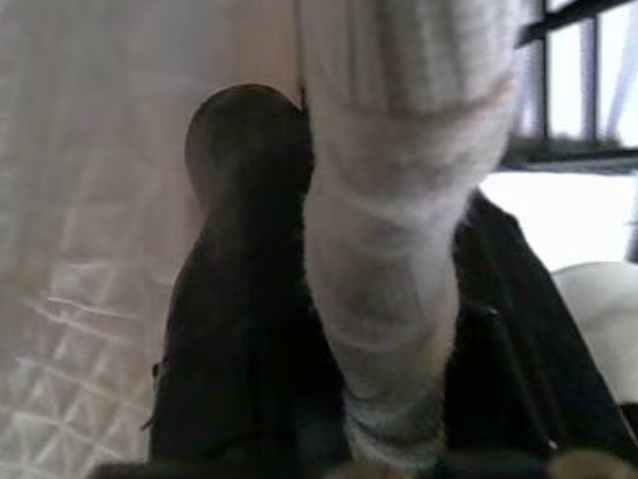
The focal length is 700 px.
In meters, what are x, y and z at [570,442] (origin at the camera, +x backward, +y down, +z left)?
(-0.076, 0.021, -0.026)

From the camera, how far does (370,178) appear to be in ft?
0.24

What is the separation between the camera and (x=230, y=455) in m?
0.07

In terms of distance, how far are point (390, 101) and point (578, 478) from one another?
0.04 m

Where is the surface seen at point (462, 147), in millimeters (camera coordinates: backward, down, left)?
(-72, -10, -15)

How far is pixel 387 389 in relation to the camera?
68mm

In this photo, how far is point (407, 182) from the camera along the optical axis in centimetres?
7.3

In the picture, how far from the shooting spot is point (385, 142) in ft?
0.23

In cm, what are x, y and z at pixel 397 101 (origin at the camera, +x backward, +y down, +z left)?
(-6.9, -1.4, -0.8)

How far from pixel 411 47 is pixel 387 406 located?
0.04 meters

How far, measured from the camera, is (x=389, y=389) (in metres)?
0.07

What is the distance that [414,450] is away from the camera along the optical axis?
0.07 m

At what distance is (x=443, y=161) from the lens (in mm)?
72

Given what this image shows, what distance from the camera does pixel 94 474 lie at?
0.06 metres

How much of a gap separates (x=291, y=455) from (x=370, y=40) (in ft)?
0.14
